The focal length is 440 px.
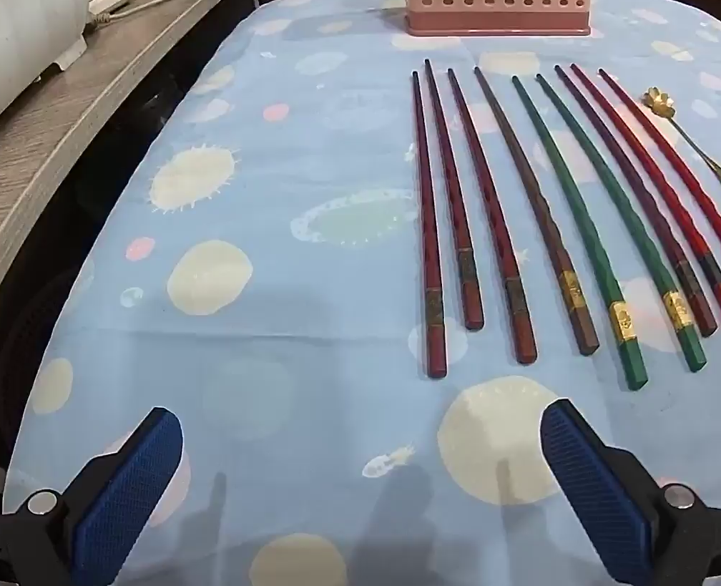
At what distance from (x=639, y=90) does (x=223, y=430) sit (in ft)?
1.19

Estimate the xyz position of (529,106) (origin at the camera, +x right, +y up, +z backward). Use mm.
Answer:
(115, 126, -263)

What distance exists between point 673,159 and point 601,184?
0.219 feet

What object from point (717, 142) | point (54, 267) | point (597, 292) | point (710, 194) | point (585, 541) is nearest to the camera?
point (585, 541)

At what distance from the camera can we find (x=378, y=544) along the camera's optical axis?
0.14m

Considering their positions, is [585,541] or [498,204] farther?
[498,204]

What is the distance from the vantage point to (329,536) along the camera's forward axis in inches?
5.54

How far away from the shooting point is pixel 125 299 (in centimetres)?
21.7

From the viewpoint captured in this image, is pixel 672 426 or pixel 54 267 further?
pixel 54 267

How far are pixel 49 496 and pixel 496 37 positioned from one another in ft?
1.39

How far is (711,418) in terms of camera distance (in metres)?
0.14

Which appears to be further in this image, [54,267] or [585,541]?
[54,267]

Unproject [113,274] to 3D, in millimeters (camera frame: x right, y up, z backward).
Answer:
(-145, 10, -229)

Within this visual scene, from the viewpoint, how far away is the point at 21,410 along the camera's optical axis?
0.42m

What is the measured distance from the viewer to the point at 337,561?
0.14 m

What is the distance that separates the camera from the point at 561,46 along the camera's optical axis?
1.046 feet

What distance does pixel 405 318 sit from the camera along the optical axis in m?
0.19

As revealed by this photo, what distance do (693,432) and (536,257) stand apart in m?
0.11

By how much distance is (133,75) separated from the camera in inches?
10.65

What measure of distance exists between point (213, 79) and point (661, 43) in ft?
1.49

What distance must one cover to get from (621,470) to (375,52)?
35.9cm

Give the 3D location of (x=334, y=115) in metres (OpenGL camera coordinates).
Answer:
(-0.018, 0.122, -0.286)

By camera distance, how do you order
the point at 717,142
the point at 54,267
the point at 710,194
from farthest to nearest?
the point at 54,267, the point at 717,142, the point at 710,194
